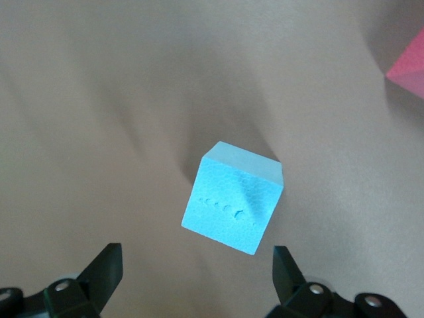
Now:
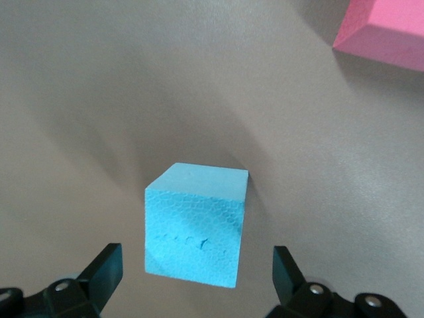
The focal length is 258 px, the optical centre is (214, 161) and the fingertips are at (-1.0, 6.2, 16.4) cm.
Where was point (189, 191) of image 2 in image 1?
[238, 167]
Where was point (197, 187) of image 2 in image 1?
[244, 166]
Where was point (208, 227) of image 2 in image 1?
[246, 200]
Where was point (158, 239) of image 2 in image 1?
[200, 201]
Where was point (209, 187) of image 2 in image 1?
[253, 168]
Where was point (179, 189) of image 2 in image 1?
[230, 164]
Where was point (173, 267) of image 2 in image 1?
[207, 227]
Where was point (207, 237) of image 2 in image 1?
[243, 208]
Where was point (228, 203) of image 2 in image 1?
[270, 185]
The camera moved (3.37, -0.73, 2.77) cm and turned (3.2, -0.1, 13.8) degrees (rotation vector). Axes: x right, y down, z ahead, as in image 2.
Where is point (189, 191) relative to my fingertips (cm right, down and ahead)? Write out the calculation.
In image 1: (238, 167)
Lens distortion: small
With the camera's turn undone = (238, 167) rotated by (-3.2, 0.1, -13.8) degrees = (241, 175)
Shift in x = 241 - 189 = 52 px
Pixels from centre = 241 - 214 = 27 px
Depth = (focal length * move right - pixels from centre * move ahead) / shift = (258 * 3.37 - 27 * 2.77) / 52 = (869.46 - 74.79) / 52 = 794.67 / 52 = 15.3 cm
Right of the camera = (x - centre x) * depth / focal length = (189 - 214) * 15.3 / 258 = -1.5 cm
Down from the camera = (y - centre y) * depth / focal length = (191 - 161) * 15.3 / 258 = 1.8 cm
From the fingertips = (right, down, depth) - fingertips = (-1.5, 1.8, 15.3) - (-1.0, 6.2, 16.4) = (-0.5, -4.4, -1.1) cm
Would closing now pinch that exact spot? no
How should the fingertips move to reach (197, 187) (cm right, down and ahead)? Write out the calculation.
In image 1: (244, 166)
Lens distortion: small
With the camera's turn undone = (244, 166) rotated by (-3.2, 0.1, -13.8) degrees = (247, 173)
Shift in x = 247 - 197 = 50 px
Pixels from centre = 247 - 214 = 33 px
Depth = (focal length * move right - pixels from centre * move ahead) / shift = (258 * 3.37 - 33 * 2.77) / 50 = (869.46 - 91.41) / 50 = 778.05 / 50 = 15.6 cm
Right of the camera = (x - centre x) * depth / focal length = (197 - 214) * 15.6 / 258 = -1.0 cm
Down from the camera = (y - centre y) * depth / focal length = (187 - 161) * 15.6 / 258 = 1.6 cm
From the fingertips = (right, down, depth) - fingertips = (-1.0, 1.6, 15.6) - (-1.0, 6.2, 16.4) = (0.0, -4.6, -0.8) cm
Would closing now pinch that exact spot? no
